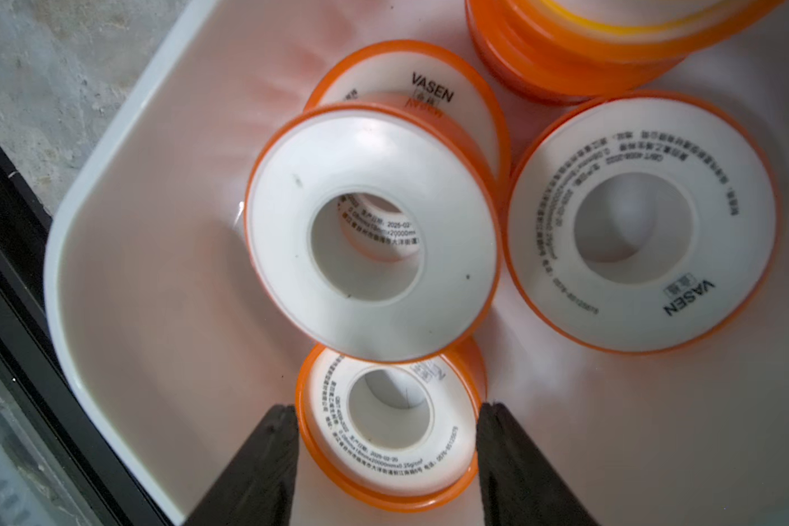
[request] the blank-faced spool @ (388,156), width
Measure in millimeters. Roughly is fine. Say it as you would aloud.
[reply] sixty-seven millimetres
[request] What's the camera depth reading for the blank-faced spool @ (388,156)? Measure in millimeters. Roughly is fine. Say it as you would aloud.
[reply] ninety-one millimetres
